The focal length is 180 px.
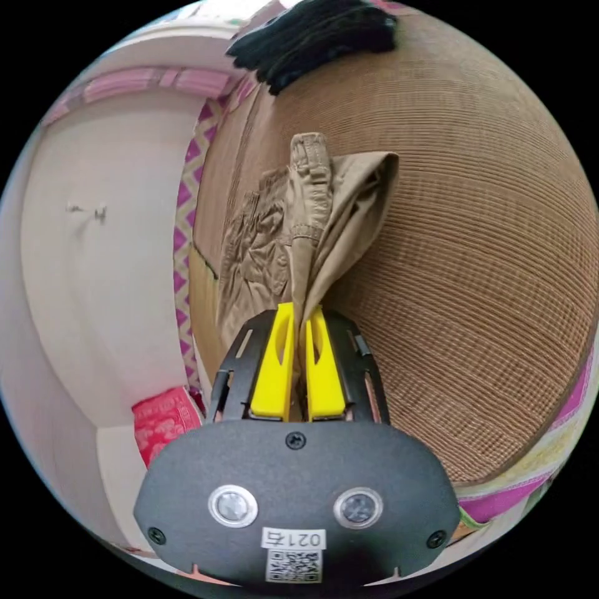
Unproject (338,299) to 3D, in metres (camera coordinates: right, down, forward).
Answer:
(0.060, -0.010, 0.277)

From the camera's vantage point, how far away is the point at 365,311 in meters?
0.244

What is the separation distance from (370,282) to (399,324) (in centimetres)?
7.0

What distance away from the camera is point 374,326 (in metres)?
0.235

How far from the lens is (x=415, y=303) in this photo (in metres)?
0.189

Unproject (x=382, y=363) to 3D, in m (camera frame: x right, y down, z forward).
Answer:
(0.113, 0.080, 0.224)

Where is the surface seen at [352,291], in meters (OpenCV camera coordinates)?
(0.077, -0.022, 0.256)

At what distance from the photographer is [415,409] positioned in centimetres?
17.1

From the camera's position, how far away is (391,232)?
201 millimetres

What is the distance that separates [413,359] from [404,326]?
0.146 feet

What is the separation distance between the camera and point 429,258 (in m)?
0.170

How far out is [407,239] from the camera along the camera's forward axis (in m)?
0.187

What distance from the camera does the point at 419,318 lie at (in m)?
0.187

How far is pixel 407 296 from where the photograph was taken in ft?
0.648

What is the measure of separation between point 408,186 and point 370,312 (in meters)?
0.178
